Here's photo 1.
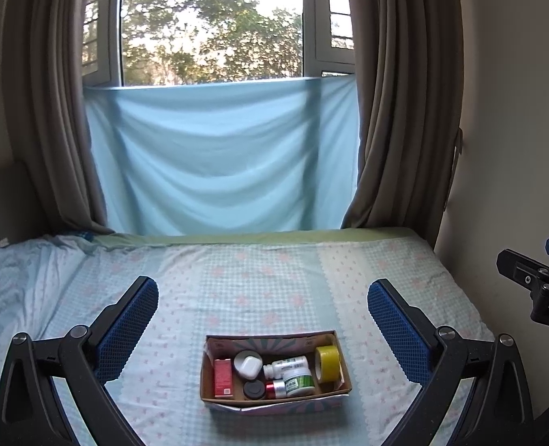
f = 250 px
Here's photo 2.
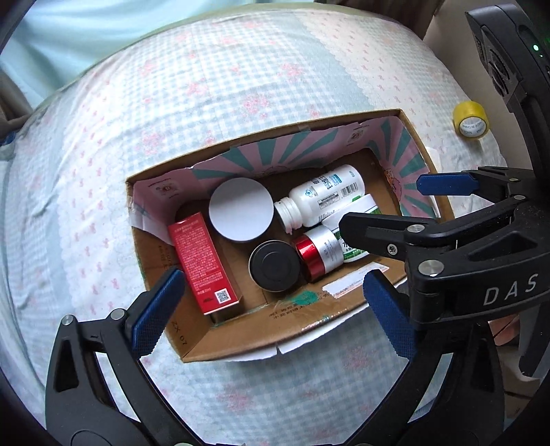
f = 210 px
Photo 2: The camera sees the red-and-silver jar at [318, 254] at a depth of 20.6 centimeters.
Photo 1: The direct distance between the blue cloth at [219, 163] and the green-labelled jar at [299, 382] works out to 91.2 centimeters.
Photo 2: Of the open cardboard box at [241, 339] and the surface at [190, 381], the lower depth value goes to the open cardboard box at [241, 339].
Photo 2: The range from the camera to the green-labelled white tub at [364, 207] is 20.4 centimeters.
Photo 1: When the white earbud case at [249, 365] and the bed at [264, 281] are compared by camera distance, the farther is the bed.
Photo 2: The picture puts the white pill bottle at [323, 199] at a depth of 22.0 centimeters.
